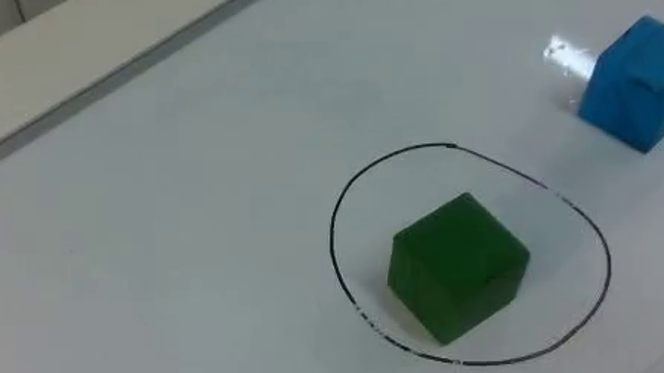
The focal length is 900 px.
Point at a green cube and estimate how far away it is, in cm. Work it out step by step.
Position in the image: (459, 264)
Opposite edges: (407, 308), (502, 224)
Size in pixels = √((502 - 407)² + (308 - 224)²) = 127 px
True size ≈ 6.9 cm
Distance from the camera = focal length × true size / size in pixels = 900 × 6.9 / 127 = 48.9 cm
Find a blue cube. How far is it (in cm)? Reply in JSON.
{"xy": [645, 83], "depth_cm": 52.2}
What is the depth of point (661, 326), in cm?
48.6
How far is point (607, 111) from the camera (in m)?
0.56
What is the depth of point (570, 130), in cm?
57.0
